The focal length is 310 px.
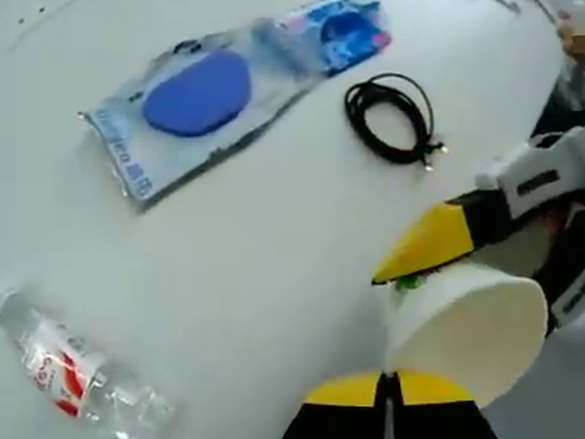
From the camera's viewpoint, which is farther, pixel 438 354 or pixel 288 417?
pixel 288 417

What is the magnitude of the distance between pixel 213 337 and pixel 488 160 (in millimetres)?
428

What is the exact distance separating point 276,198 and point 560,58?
1.182 metres

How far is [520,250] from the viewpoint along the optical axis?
131 millimetres

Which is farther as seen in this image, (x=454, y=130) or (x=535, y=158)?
(x=454, y=130)

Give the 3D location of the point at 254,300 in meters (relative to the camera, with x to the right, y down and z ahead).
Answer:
(-0.033, 0.066, 0.256)

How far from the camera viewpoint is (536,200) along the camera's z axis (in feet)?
0.360

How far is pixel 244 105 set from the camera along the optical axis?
281 millimetres

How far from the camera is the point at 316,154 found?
30.3 cm

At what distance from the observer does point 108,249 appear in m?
0.228

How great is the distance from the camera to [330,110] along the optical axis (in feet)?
1.048

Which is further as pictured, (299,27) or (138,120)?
(299,27)

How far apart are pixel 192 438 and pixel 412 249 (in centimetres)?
23.8

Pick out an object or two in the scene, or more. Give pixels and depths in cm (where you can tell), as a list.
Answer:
- plastic water bottle (81,376)
- clear packet (223,98)
- white paper cup (466,333): 10.6 cm

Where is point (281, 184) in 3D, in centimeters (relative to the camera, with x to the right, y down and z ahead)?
(-1.1, -3.2, 28.6)

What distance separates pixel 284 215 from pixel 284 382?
0.479ft

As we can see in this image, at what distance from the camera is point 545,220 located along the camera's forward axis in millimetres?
129

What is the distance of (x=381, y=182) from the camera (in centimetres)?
32.0
